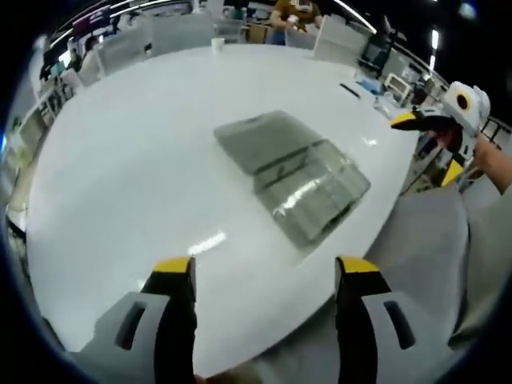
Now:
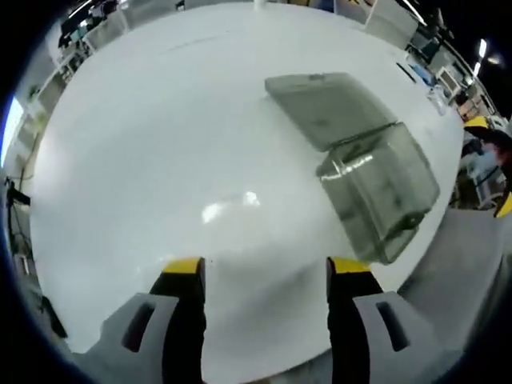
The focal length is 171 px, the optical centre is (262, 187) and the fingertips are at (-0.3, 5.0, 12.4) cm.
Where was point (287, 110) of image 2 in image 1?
[229, 151]
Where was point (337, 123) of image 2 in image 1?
[266, 153]
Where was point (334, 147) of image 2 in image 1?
[259, 172]
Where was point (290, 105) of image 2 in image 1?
[232, 145]
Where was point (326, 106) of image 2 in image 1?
[259, 141]
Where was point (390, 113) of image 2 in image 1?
[314, 134]
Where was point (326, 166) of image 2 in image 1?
[256, 187]
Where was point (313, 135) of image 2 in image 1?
[245, 166]
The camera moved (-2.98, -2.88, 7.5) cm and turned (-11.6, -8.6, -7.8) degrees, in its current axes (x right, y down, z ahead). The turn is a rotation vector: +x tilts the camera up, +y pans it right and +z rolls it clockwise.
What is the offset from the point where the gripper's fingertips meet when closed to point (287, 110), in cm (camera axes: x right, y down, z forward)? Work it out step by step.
In image 1: (229, 151)
Lens distortion: too large to triangulate
Depth by eye ~ 16.6 cm
Right of the camera ~ 2.6 cm
Down from the camera ~ -8.0 cm
Offset = (right, down, depth) - fingertips = (2.6, -8.0, 16.6) - (-0.3, 5.0, 12.4) = (2.9, -13.0, 4.2) cm
Would closing now pinch that exact spot? no
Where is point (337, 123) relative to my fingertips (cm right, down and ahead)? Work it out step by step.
In image 1: (266, 153)
Lens distortion: too large to triangulate
Depth by eye ~ 17.2 cm
Right of the camera ~ 8.5 cm
Down from the camera ~ -7.2 cm
Offset = (right, down, depth) - fingertips = (8.5, -7.2, 17.2) - (-0.3, 5.0, 12.4) = (8.8, -12.2, 4.8) cm
Would closing now pinch that exact spot? no
